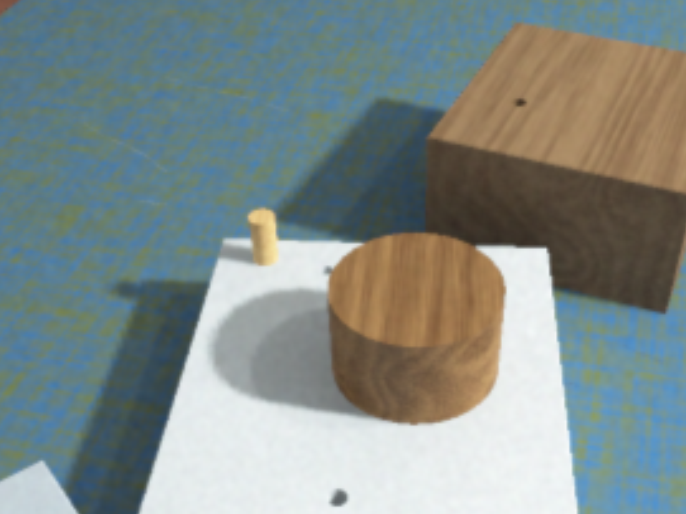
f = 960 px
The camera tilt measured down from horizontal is 38°.
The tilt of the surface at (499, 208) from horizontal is 90°.
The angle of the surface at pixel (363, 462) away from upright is 90°.
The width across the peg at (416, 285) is 0.046 m.
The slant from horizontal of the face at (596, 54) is 0°.
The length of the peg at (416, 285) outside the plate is 0.028 m.
